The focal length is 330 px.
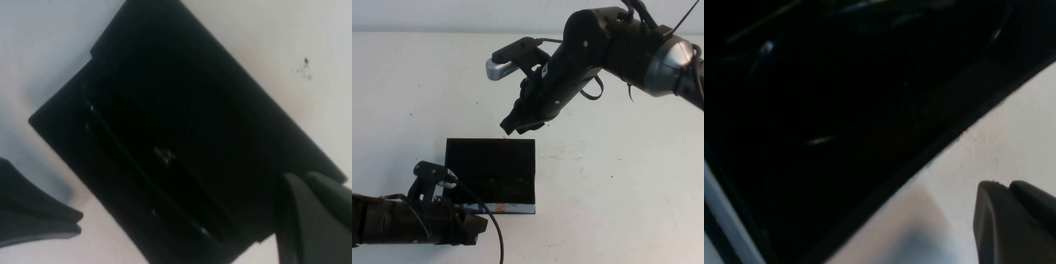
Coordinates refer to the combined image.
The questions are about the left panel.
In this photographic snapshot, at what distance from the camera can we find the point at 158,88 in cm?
21.4

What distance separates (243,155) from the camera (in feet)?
0.67

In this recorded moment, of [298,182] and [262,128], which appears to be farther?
[262,128]

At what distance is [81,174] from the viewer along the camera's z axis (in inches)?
8.96

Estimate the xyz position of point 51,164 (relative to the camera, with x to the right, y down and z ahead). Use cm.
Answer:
(-9.7, 2.3, 26.7)

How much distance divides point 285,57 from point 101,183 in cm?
16.3

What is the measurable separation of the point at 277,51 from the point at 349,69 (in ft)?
0.17

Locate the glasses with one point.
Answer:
[159, 159]

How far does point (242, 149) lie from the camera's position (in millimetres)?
204

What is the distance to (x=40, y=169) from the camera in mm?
268

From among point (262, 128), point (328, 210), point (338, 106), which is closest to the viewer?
point (328, 210)

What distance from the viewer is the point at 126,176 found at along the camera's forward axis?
22.4cm

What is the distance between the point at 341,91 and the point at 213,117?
10.5 cm

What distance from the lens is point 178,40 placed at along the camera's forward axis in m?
0.20

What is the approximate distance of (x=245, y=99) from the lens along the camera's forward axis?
200 millimetres

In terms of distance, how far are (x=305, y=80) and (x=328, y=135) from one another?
0.04 m

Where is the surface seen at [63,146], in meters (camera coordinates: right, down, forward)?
(-0.074, 0.007, 0.228)

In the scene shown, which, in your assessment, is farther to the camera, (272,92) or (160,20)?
(272,92)
